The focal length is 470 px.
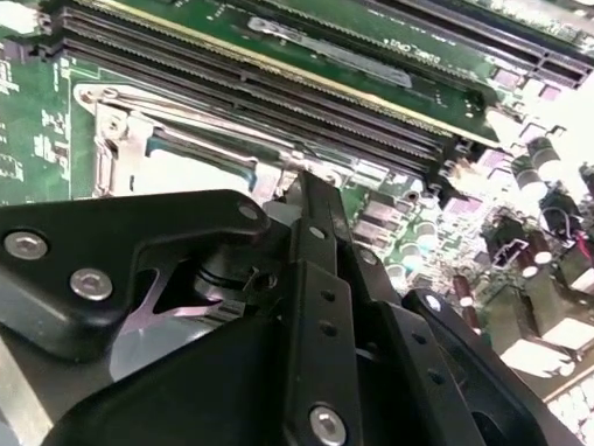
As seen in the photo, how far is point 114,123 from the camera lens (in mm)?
166

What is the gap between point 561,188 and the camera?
168 mm

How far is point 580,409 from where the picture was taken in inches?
6.93

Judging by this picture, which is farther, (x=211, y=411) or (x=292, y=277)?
(x=292, y=277)

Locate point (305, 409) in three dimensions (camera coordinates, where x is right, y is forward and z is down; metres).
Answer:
(0.001, 0.062, 0.025)

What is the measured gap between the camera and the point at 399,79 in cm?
13.0

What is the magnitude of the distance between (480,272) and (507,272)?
1.1 cm

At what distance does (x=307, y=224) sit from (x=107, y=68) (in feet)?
0.298

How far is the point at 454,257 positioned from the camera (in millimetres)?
195

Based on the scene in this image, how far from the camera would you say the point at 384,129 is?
156 millimetres

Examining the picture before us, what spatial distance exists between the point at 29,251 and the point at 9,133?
5.50 inches

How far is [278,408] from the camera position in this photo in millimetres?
63

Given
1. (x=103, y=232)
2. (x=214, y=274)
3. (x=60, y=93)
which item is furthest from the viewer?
(x=60, y=93)

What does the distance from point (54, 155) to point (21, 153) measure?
0.049ft

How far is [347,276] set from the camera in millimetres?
116

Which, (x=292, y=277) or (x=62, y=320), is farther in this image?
(x=292, y=277)

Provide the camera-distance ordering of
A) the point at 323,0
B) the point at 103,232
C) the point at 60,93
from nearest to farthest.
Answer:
the point at 103,232
the point at 323,0
the point at 60,93

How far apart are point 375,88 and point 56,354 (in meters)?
0.096

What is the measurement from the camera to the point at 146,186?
0.182m

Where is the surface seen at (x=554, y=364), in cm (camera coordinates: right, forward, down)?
(10.2, 18.6, 5.6)

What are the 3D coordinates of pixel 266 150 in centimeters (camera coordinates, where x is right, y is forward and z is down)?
(-1.1, 16.9, -2.6)

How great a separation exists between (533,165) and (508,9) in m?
0.056

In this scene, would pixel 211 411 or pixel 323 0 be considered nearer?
pixel 211 411
